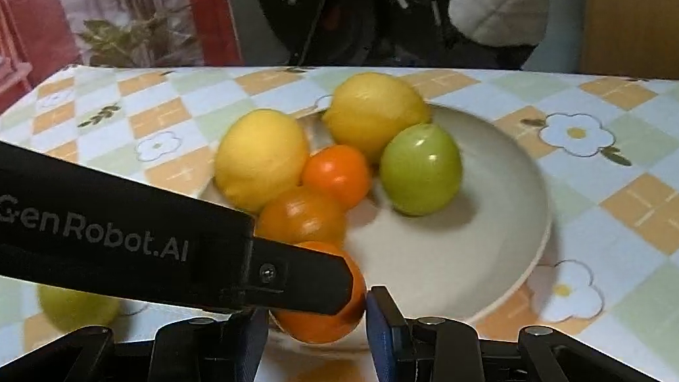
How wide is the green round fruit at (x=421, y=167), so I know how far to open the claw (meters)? 0.04 meters
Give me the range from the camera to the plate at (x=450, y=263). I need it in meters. 0.24 meters
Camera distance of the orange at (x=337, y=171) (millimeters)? 264 millimeters
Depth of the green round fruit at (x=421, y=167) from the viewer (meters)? 0.25 meters
